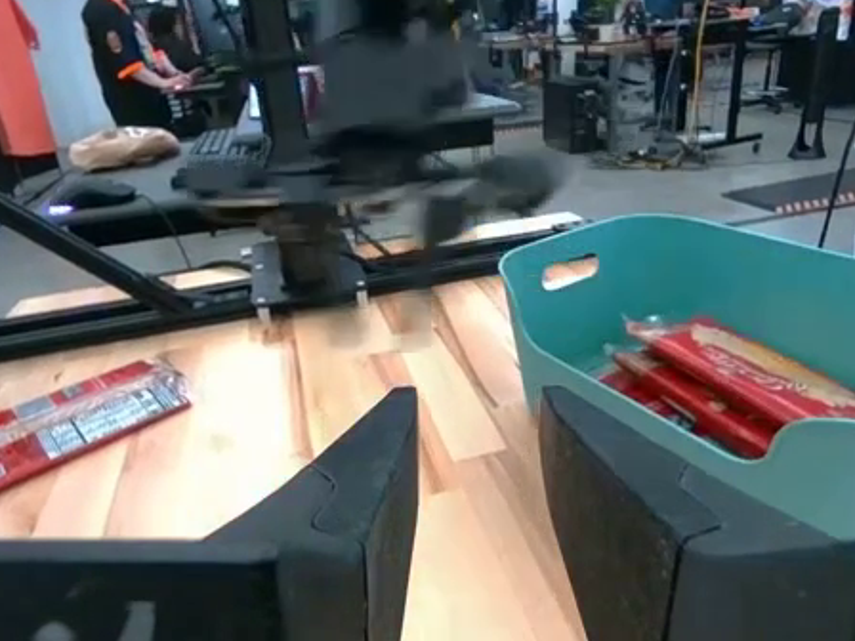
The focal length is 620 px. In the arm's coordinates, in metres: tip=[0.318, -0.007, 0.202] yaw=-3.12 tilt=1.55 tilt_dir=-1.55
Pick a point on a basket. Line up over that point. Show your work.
Basket: at (813, 454)
Going straight down, the gripper lands: below the picture
Gap right in the picture ≈ 0.149 m
Gap up in the picture ≈ 0.127 m
Picture right, in the arm's axes = (cos(yaw), sin(yaw)) = (cos(-3.12), sin(-3.12)) = (-1.000, -0.022)
Picture up, in the arm's axes = (-sin(yaw), cos(yaw)) = (0.022, -1.000)
Move = gap right * picture right + gap up * picture up = 0.149 * (-1.000, -0.022) + 0.127 * (0.022, -1.000) = (-0.146, -0.130) m
Target = tip + move = (0.318, -0.007) + (-0.146, -0.130) = (0.172, -0.137) m
Length of the move = sqrt((-0.146)^2 + (-0.130)^2) = 0.195 m
Already lined up (within 0.02 m)? 0.195 >= 0.02, so no
